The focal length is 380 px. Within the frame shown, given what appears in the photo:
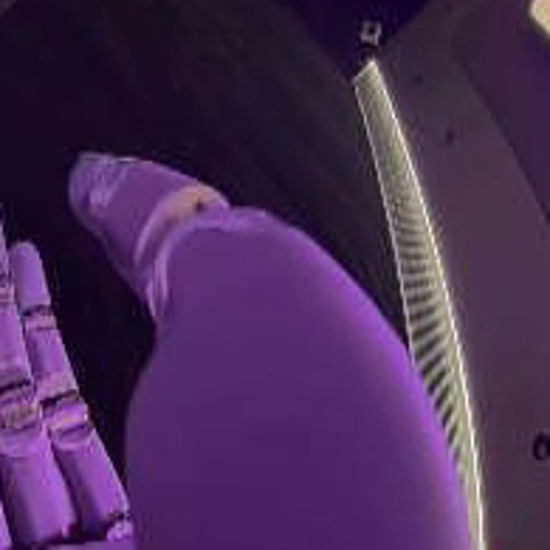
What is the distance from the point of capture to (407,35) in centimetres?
300.7

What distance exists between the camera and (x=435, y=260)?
7.380 feet

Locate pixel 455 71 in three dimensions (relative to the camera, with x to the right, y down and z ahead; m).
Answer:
(1.311, -1.101, 2.486)

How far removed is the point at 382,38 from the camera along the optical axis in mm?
3160

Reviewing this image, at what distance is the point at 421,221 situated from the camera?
243.4 cm

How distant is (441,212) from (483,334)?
704mm

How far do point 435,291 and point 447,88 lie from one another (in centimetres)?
116.8

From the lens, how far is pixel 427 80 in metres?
2.69

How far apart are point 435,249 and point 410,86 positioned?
1.17 meters

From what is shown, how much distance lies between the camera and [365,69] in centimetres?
333.9

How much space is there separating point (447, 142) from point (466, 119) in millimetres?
175

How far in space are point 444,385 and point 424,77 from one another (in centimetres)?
180.6

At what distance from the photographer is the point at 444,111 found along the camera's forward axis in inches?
98.07

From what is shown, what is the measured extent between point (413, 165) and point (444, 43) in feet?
2.71

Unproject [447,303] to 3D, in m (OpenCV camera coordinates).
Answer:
(0.961, 0.107, 2.074)

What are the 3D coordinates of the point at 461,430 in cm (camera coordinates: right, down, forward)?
(92.1, 55.3, 172.1)

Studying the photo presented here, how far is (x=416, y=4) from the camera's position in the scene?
294.7 cm

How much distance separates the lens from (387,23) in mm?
3076
